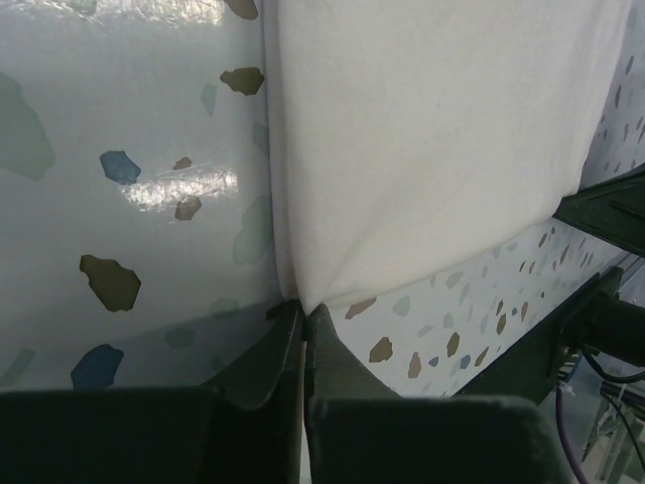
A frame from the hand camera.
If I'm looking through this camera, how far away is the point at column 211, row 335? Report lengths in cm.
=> 13.0
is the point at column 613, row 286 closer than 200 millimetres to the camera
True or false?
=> False.
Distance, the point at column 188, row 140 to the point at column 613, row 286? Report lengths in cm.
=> 56.1
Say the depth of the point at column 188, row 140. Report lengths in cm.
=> 10.6
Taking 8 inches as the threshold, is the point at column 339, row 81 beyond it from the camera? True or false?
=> False.
